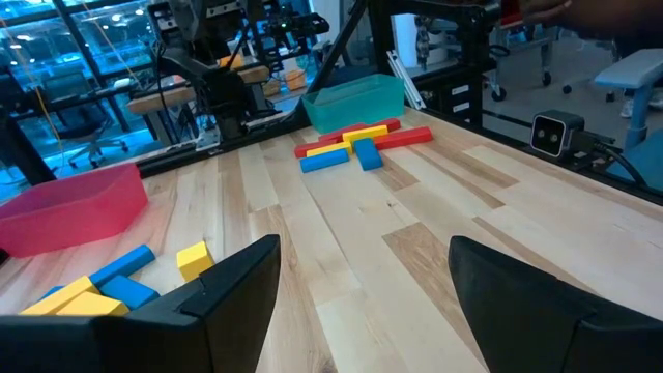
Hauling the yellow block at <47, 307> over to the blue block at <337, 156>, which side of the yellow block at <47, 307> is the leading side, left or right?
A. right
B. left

A

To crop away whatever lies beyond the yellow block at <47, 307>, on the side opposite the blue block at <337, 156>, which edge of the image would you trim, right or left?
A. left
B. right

A

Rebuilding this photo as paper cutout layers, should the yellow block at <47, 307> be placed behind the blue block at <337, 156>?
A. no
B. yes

A

